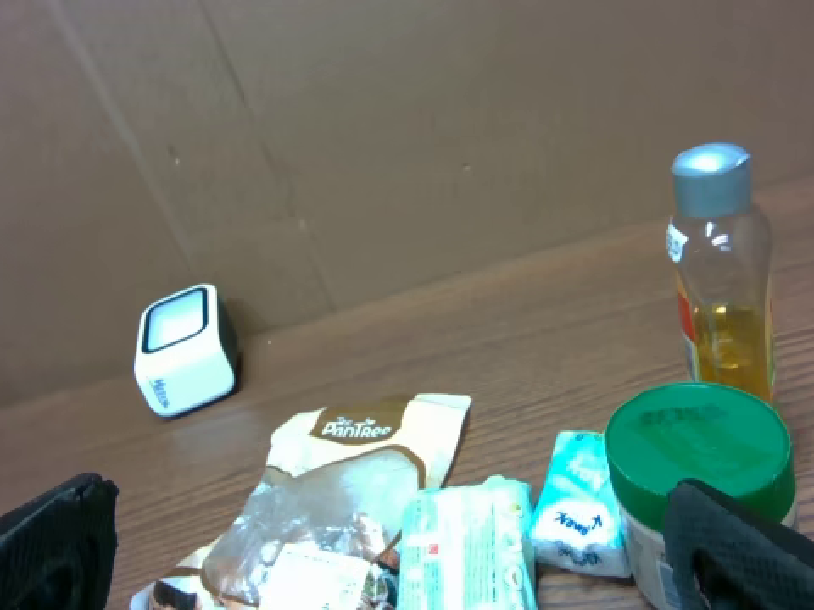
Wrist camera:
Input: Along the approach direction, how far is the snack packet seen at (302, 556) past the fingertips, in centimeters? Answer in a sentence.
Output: For the fingertips to be even with the snack packet seen at (302, 556), the arm must advance 13.5 cm.
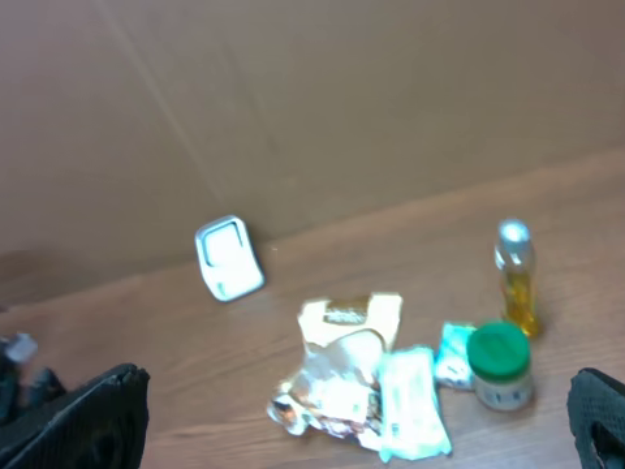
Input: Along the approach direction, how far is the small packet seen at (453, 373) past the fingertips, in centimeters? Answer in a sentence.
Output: For the fingertips to be even with the small packet seen at (453, 373), the arm must advance 31.4 cm.
